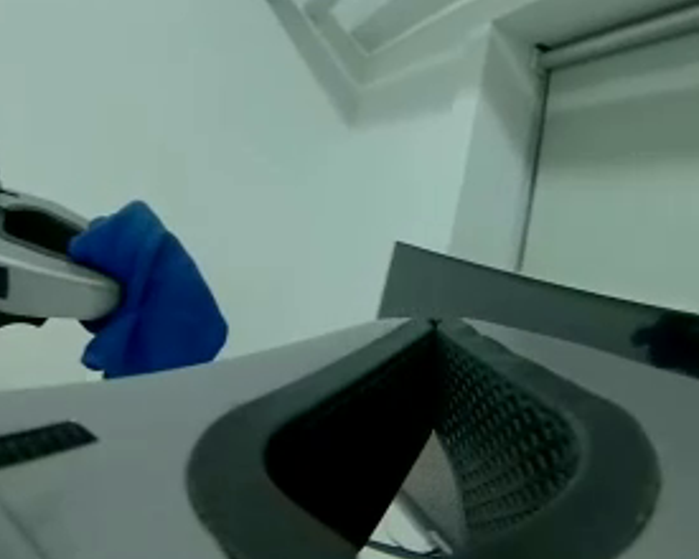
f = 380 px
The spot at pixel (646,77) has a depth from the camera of 22.4 inches.
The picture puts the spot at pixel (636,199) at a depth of 24.3 inches.
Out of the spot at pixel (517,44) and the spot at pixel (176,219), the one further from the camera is the spot at pixel (176,219).
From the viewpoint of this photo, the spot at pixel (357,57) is 58.3 inches away.
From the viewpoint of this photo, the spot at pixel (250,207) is 56.5 inches away.
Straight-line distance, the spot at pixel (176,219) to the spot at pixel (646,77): 57.2 inches.
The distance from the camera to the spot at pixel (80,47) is 41.7 inches.
